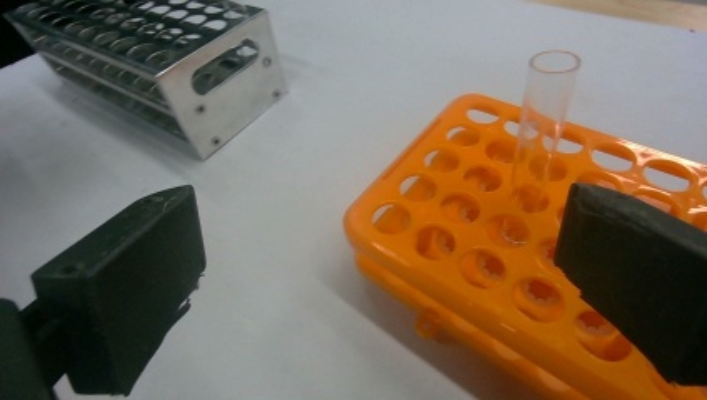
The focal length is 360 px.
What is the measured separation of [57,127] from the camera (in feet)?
1.095

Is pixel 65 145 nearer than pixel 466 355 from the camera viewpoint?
No

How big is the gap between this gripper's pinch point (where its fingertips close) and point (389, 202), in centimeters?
6.1

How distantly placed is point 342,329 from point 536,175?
11.8cm

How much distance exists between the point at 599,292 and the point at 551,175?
0.108 metres

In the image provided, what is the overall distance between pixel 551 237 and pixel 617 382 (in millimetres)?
56

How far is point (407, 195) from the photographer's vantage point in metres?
0.176

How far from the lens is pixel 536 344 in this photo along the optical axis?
0.416 ft

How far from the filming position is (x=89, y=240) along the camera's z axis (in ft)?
0.205

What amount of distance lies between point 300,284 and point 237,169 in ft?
0.369

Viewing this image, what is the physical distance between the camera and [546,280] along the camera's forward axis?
139 mm

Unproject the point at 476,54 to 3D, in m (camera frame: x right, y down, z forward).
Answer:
(0.113, -0.134, 0.331)

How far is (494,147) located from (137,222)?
0.171 m

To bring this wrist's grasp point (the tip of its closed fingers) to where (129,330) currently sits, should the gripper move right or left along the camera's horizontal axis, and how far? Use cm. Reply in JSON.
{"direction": "left", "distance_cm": 4.7}

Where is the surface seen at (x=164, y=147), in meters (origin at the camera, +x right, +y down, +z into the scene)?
(-0.156, -0.043, 0.298)

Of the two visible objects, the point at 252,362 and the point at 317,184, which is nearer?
the point at 252,362

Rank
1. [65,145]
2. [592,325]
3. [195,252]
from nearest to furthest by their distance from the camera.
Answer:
[195,252] → [592,325] → [65,145]

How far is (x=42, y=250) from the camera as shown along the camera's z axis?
242mm

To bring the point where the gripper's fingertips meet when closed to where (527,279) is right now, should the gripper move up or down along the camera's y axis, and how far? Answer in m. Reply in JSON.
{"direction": "down", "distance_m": 0.024}

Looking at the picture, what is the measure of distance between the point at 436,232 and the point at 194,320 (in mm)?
140

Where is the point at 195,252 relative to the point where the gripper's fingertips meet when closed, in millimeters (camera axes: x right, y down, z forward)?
(-45, 6, -30)

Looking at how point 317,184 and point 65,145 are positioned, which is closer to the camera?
point 317,184

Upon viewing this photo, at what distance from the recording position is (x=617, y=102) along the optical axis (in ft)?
0.882

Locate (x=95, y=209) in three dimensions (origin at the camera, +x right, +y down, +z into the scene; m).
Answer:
(-0.187, 0.007, 0.262)

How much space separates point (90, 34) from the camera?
0.916ft

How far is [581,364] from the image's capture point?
0.120m

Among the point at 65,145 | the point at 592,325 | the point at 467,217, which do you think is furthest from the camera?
the point at 65,145
